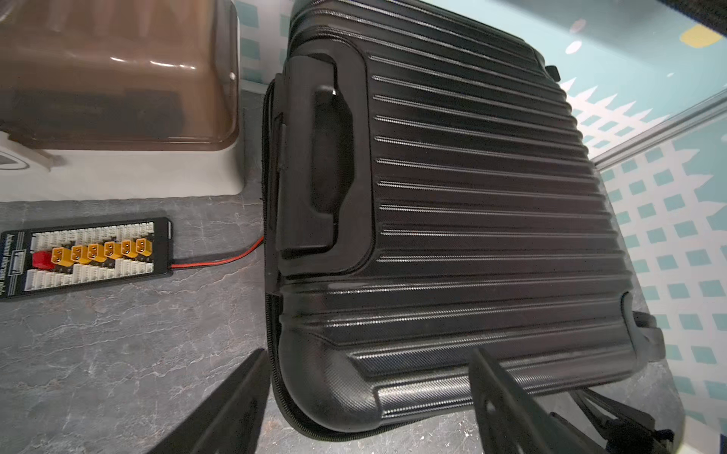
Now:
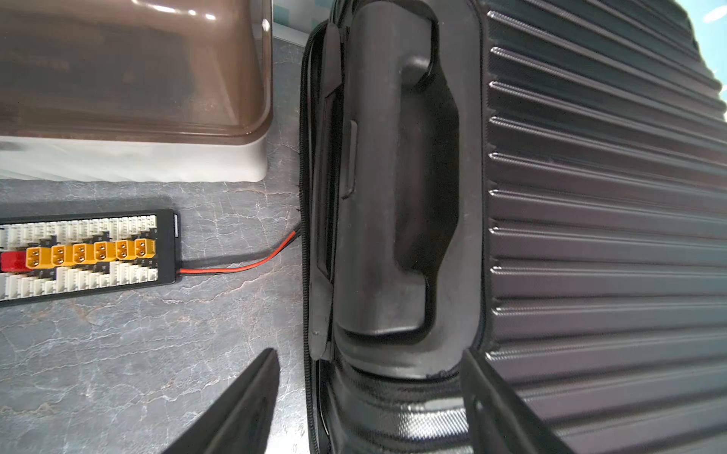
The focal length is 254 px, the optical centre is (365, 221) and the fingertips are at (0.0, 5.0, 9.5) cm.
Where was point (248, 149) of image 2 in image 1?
[223, 158]
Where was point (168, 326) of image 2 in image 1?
[160, 313]
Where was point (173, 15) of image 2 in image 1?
[170, 68]
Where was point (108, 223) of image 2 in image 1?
[116, 229]
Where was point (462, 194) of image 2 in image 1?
[356, 162]
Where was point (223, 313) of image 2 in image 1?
[207, 300]
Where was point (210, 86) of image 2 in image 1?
[193, 111]
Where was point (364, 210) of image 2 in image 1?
[291, 175]
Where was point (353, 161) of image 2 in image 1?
[284, 147]
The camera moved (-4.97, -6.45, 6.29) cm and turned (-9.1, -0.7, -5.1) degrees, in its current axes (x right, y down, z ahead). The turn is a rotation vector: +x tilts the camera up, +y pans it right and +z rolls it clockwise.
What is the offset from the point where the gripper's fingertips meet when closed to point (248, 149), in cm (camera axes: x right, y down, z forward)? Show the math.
Match in image 1: (223, 158)
Lens distortion: small
Corrected for the turn = (223, 158) rotated by (9.1, 0.7, 5.1) degrees = (227, 100)
Parallax in y = 100 − 149 = -49 px
Pixels from centre = 100 − 221 = -121 px
Depth = (focal length × move down − pixels from centre × move ahead) ÷ parallax = (254 × (-6.45) − (-121) × 6.29) ÷ (-49) = (-1638.3 − (-761.09)) ÷ (-49) = -877.21 ÷ (-49) = 17.9 cm
Right of the camera ≈ -8.3 cm
Down from the camera ≈ -4.8 cm
Offset = (right, down, depth) − fingertips = (-8.3, -4.8, 17.9) − (0.0, 5.0, 9.5) = (-8.3, -9.8, 8.4) cm
Would the fingertips close on that exact spot? no
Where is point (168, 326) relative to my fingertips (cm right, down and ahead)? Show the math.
Match in image 1: (160, 313)
Lens distortion: small
Corrected for the turn = (160, 313) rotated by (9.1, 0.7, 5.1) degrees = (167, 252)
Parallax in y = 252 − 326 = -74 px
Pixels from centre = 252 − 221 = 31 px
Depth = (focal length × move down − pixels from centre × move ahead) ÷ parallax = (254 × (-6.45) − 31 × 6.29) ÷ (-74) = (-1638.3 − 194.99) ÷ (-74) = -1833.29 ÷ (-74) = 24.8 cm
Right of the camera ≈ -19.3 cm
Down from the camera ≈ 9.7 cm
Offset = (right, down, depth) − fingertips = (-19.3, 9.7, 24.8) − (0.0, 5.0, 9.5) = (-19.3, 4.7, 15.3) cm
Would the fingertips close on that exact spot? no
